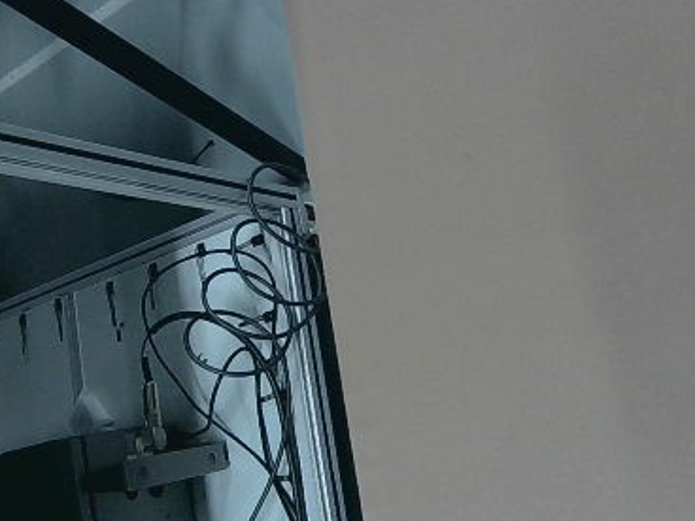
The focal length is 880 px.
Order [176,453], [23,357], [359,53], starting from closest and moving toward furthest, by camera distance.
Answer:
[359,53]
[176,453]
[23,357]

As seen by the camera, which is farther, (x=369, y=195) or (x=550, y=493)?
(x=369, y=195)

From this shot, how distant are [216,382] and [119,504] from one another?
230 millimetres

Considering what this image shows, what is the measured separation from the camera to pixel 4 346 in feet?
5.71

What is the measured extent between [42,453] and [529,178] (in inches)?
43.23

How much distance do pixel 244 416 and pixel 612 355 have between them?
1018 millimetres

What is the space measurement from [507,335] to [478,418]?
0.137ft

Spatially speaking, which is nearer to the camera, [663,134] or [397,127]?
[663,134]

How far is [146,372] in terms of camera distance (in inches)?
57.88

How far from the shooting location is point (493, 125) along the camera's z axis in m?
0.42

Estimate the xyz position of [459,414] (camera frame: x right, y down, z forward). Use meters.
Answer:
(0.054, 0.073, 0.417)

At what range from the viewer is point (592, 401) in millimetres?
379

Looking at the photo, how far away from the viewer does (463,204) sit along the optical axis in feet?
1.39

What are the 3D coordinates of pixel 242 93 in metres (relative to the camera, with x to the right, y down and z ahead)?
(-0.179, -0.286, 1.511)

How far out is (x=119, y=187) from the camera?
1.10m

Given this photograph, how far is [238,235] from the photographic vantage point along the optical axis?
1371mm

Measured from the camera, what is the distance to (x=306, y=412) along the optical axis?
126.4 centimetres

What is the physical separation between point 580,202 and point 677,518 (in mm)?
138

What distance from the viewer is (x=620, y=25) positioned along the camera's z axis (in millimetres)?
386

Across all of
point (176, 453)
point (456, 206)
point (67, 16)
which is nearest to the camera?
point (456, 206)

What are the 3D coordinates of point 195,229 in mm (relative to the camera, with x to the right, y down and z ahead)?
(-247, -50, 1430)

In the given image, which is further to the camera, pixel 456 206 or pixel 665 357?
pixel 456 206

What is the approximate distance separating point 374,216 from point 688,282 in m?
0.16
